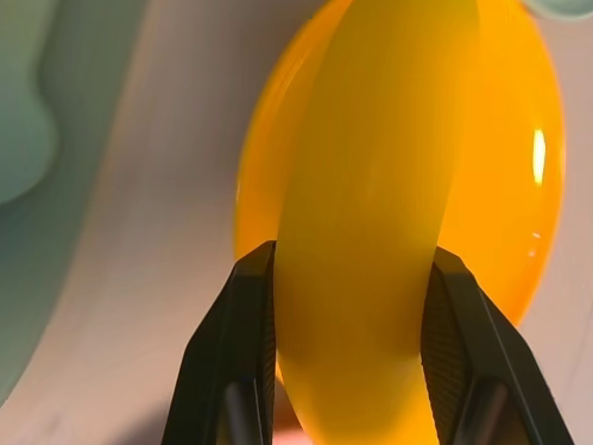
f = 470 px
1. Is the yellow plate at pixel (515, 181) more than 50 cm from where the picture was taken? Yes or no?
no
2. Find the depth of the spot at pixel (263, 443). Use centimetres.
8.6
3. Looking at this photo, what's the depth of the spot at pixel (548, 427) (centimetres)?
7.1
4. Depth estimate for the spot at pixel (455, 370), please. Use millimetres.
88
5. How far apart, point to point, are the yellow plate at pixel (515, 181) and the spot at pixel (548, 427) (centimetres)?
18.0
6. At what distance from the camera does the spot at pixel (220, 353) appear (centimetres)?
8.3
